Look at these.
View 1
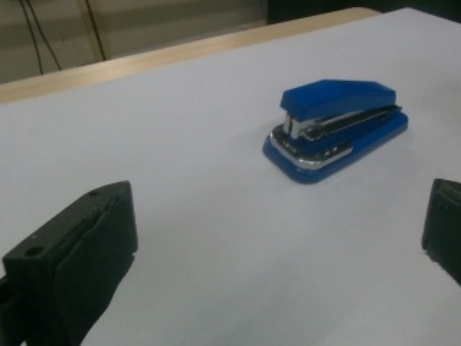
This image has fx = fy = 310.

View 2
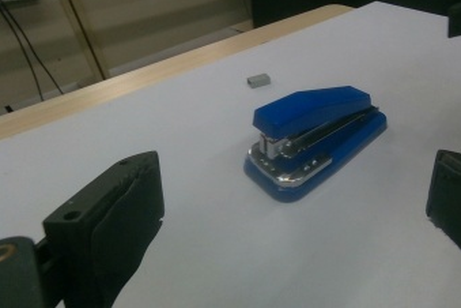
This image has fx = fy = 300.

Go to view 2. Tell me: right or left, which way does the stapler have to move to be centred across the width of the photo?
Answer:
Left.
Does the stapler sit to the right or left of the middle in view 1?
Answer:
Right.
